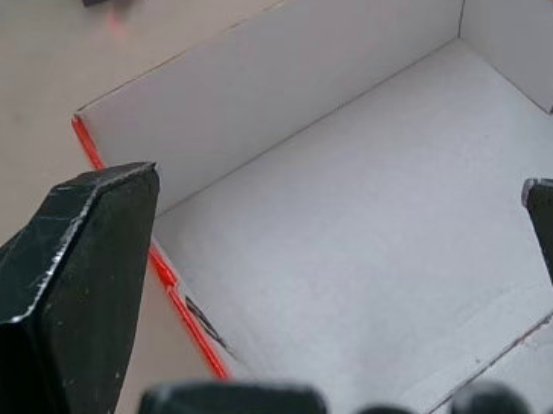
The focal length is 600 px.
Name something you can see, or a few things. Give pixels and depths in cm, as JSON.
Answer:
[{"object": "bare white floor", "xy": [400, 252], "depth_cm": 26.1}]

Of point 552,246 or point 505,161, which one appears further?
point 505,161

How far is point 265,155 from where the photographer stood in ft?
0.971

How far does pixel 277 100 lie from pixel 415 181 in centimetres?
7.4

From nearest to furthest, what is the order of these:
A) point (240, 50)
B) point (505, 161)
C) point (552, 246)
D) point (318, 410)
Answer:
point (318, 410) < point (552, 246) < point (240, 50) < point (505, 161)

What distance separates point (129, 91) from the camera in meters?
0.216

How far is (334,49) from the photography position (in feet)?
0.873

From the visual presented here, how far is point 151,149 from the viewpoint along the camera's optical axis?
245 mm

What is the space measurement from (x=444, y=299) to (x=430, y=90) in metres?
0.113

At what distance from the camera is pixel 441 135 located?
290 mm

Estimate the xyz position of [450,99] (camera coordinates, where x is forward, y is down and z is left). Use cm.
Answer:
(30.0, -5.5, -8.8)

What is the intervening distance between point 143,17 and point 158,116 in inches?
5.69

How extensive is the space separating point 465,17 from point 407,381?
18.6 centimetres

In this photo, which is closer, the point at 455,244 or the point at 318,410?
the point at 318,410

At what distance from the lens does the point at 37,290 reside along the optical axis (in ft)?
0.204

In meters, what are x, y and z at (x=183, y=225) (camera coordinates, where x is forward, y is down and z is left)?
(0.280, 0.008, 0.042)

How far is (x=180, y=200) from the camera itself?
0.285 metres

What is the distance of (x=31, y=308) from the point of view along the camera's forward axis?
0.061m
